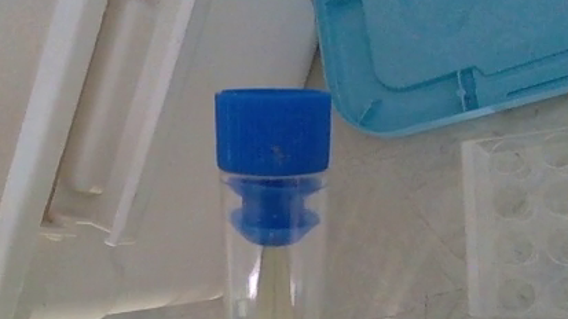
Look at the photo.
<question>From the camera's view, would pushing the blue cap located at (274, 132) on its left side make it slide toward the blue lid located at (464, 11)?</question>
<answer>yes</answer>
<question>Suppose the photo fades out column by column, beginning on the left. Is the blue lid gone before the middle of the picture?</question>
<answer>no</answer>
<question>If the true camera distance of the blue cap located at (274, 132) were mistakenly recorded as the distance of the blue lid, would the recorded value for the blue lid be too low or too high?</question>
<answer>too low</answer>
